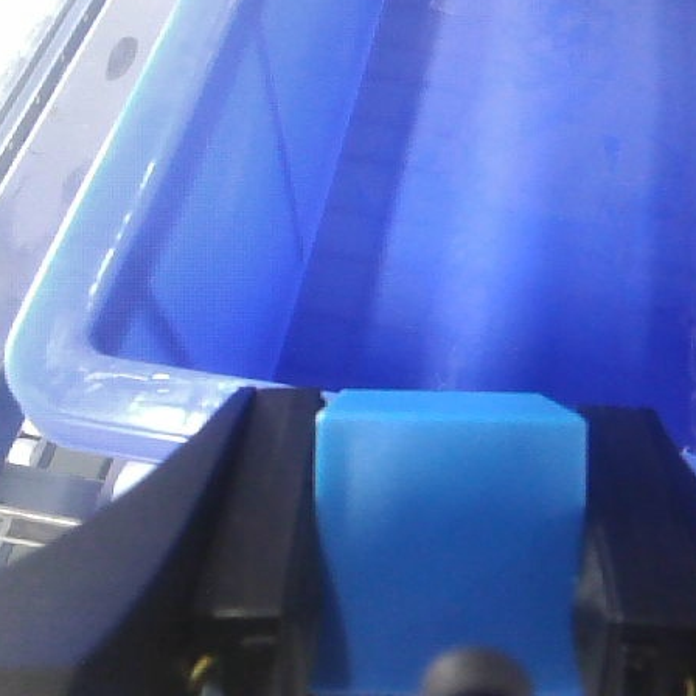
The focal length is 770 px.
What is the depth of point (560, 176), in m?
0.42
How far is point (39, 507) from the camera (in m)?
0.30
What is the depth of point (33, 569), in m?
0.07
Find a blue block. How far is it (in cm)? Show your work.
Pixel: (451, 493)
Edge pixels: (321, 541), (578, 543)
Apparent size = sqrt((578 - 321)^2 + (543 - 541)^2) = 257 px
Physical size ≈ 3.1 cm
Distance = focal length * physical size / apparent size = 770 * 3.1 / 257 = 9.3 cm
